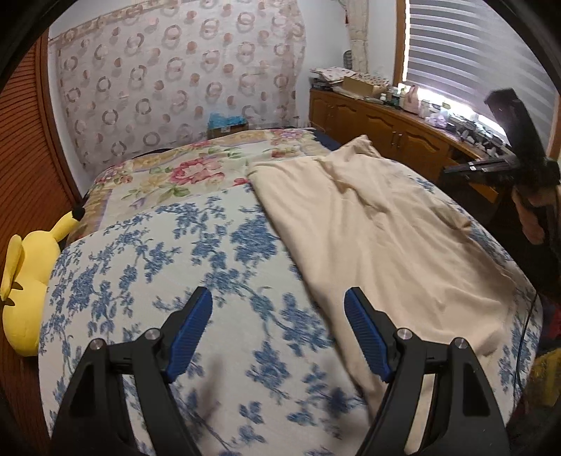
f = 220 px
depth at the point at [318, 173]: 32 cm
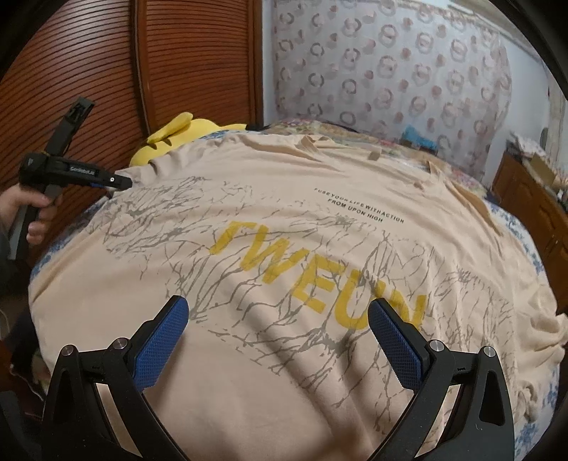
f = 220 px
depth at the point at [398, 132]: 160 cm
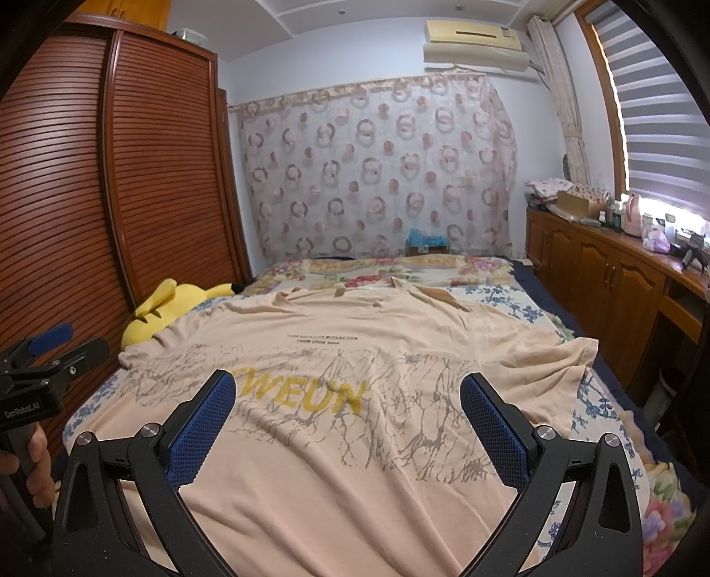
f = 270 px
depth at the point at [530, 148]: 162 cm
